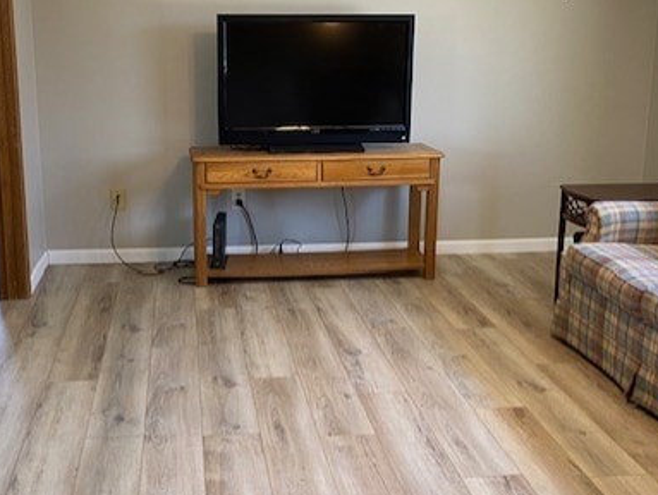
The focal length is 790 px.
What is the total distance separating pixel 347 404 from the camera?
2.90m

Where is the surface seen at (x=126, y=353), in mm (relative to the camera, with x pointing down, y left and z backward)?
(439, 847, -3286)

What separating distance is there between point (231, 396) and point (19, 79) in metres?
1.92

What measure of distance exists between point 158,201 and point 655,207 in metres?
2.53

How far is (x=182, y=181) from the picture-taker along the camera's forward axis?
4.40 metres

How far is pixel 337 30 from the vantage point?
400cm

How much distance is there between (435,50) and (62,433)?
290 cm

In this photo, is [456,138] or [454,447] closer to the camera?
[454,447]

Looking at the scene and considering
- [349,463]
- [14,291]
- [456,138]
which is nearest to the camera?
[349,463]

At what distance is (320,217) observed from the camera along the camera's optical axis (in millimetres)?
4591

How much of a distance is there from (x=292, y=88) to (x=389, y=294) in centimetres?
117

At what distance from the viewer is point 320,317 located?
12.3ft

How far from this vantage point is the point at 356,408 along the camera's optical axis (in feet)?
9.42

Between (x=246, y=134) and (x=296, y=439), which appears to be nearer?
(x=296, y=439)

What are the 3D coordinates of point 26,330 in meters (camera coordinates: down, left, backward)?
(0.37, 1.35, -3.48)

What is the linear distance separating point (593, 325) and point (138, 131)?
2526 millimetres

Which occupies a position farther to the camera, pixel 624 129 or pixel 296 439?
pixel 624 129

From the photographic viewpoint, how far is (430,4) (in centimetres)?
435

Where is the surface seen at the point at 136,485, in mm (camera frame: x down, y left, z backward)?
(702, 570, -2352)

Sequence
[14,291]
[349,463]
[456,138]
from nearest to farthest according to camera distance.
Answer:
1. [349,463]
2. [14,291]
3. [456,138]

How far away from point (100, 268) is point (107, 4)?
1.44 m

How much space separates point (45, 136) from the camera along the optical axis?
4.20 m

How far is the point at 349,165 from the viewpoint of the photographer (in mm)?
4038
